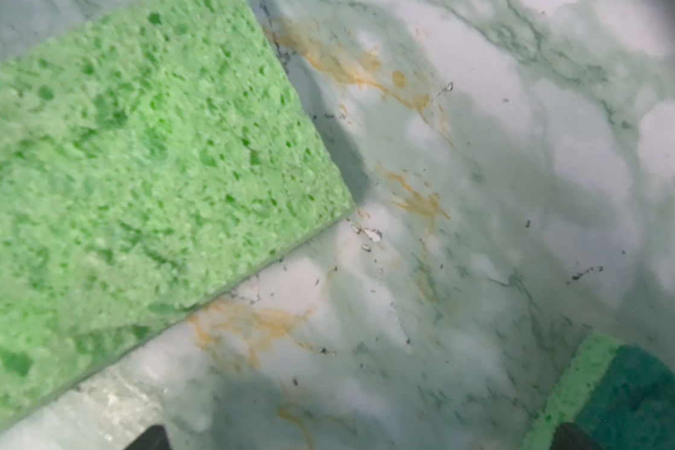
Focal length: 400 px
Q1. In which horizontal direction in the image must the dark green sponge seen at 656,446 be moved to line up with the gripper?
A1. left

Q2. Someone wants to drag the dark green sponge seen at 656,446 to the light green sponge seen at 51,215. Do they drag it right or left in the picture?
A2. left

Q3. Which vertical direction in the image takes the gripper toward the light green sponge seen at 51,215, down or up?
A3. up

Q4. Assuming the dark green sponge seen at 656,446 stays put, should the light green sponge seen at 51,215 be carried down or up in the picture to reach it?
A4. down

